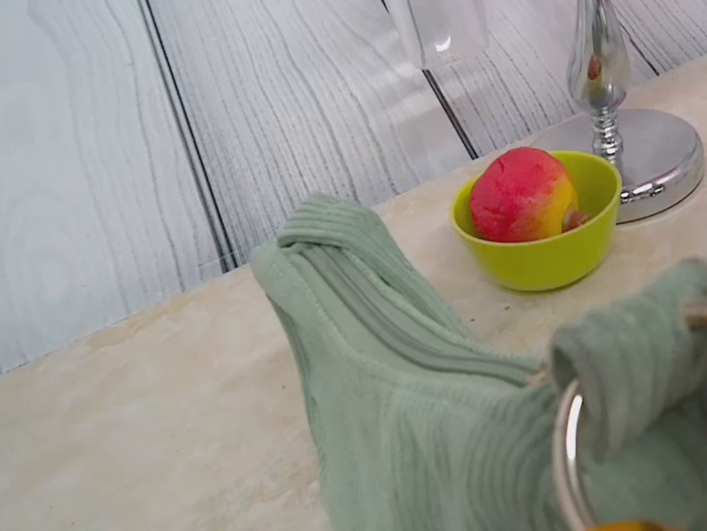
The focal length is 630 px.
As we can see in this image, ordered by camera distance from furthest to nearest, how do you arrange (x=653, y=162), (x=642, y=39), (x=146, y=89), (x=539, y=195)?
(x=642, y=39) > (x=146, y=89) > (x=653, y=162) > (x=539, y=195)

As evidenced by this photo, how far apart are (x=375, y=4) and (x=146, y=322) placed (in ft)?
0.941

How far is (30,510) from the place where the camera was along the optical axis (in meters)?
0.382

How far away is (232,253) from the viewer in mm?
552

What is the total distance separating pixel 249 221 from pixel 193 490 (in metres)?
0.244

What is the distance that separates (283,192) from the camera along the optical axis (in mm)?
553

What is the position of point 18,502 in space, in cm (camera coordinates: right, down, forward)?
(-16.4, 11.6, 39.1)

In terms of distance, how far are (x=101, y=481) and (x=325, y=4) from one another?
0.350 m

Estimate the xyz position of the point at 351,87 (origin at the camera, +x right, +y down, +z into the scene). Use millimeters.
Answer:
(5, -136, 549)

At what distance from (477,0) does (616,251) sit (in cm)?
20.2

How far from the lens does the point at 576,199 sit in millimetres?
399

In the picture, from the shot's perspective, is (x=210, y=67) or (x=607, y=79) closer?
(x=607, y=79)

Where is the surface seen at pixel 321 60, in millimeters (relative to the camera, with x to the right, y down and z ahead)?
(-18, -152, 539)

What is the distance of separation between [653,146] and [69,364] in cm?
43.0

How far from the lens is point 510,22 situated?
562 mm

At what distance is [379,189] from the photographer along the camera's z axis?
1.881ft

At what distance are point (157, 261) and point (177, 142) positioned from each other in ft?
0.279

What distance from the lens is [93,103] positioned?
1.671 feet

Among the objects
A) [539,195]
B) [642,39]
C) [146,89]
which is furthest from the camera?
[642,39]

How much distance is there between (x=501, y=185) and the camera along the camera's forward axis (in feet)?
1.221

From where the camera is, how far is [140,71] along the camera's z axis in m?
0.513

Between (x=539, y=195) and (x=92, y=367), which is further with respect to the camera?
(x=92, y=367)

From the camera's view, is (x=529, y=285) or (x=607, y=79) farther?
(x=607, y=79)
